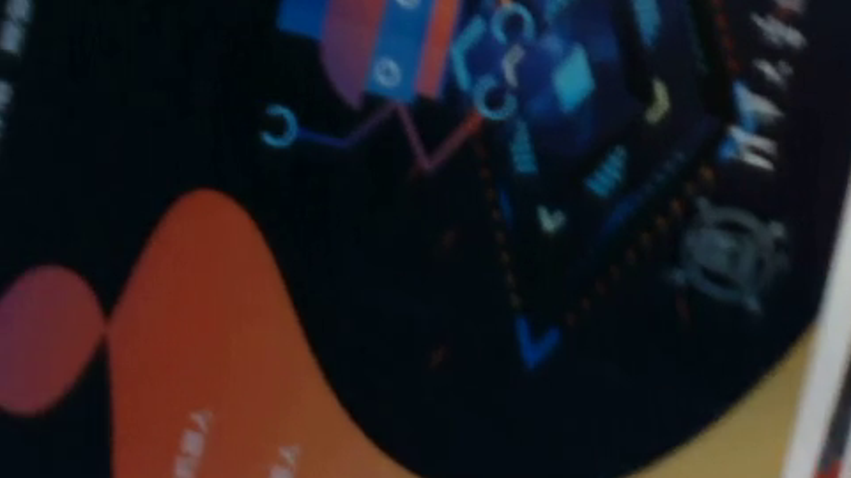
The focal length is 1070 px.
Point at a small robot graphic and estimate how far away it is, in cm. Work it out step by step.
Pixel: (395, 23)
Edges: (281, 2), (459, 53)
Span in pixels = √((459 − 281)² + (53 − 2)²) = 185 px
True span ≈ 3.0 cm
Depth = focal length × true span / span in pixels = 1070 × 3.0 / 185 = 17.4 cm
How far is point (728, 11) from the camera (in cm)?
15.8
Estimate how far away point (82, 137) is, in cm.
17.4
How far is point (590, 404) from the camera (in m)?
0.156
